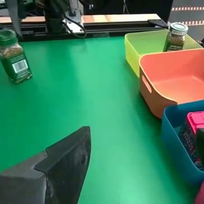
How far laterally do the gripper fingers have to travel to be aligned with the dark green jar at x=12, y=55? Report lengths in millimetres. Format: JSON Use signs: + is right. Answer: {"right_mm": -252}
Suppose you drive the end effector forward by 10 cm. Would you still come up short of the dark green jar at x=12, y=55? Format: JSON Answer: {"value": true}
